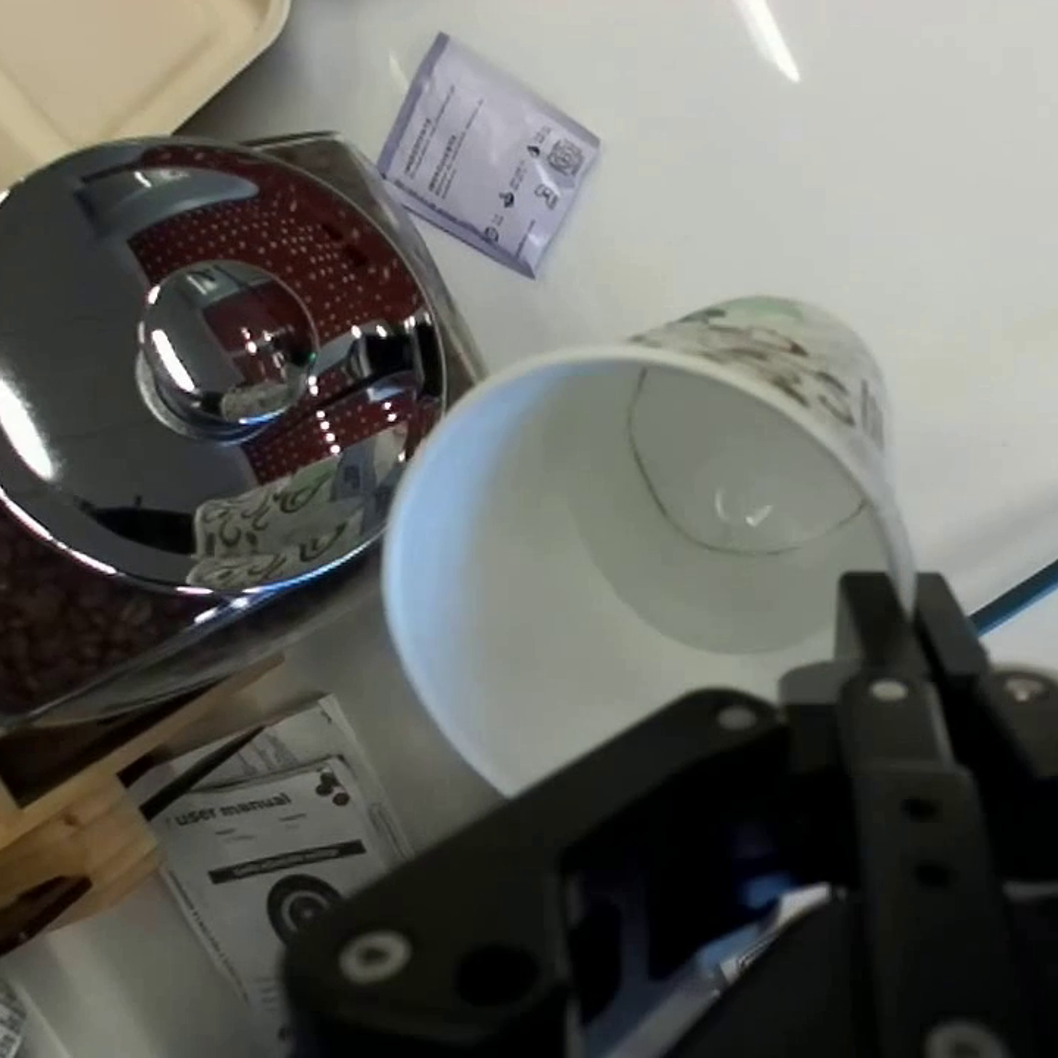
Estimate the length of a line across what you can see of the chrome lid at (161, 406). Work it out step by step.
Physical span ≈ 12.7 cm
Edges: (88, 564), (275, 160)
Span in pixels = √((275 − 88)² + (564 − 160)²) = 445 px
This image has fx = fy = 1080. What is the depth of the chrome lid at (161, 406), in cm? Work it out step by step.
Distance = focal length × physical span / span in pixels = 1080 × 12.7 / 445 = 30.8 cm
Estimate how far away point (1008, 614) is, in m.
0.41
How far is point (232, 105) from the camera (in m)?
0.43
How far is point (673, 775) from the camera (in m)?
0.11
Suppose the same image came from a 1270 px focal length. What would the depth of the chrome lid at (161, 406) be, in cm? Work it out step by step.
Distance = focal length × physical span / span in pixels = 1270 × 12.7 / 445 = 36.2 cm
